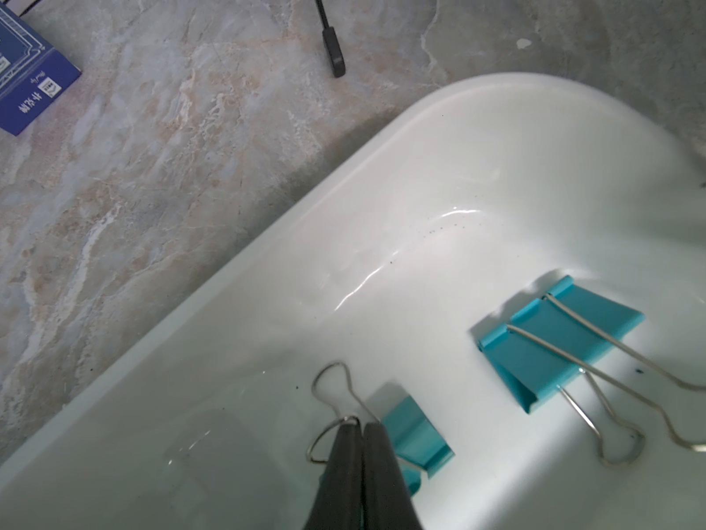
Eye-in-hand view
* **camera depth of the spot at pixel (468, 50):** 18.4 cm
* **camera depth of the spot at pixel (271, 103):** 19.2 cm
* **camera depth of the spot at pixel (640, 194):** 9.6 cm
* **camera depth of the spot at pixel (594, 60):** 17.0 cm
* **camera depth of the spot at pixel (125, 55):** 21.9 cm
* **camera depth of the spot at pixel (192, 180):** 18.3 cm
